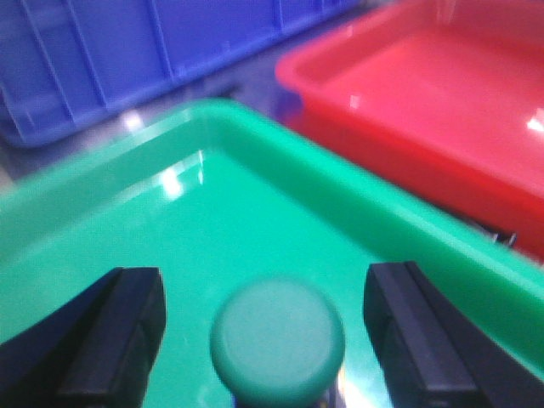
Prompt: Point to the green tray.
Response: (255, 212)

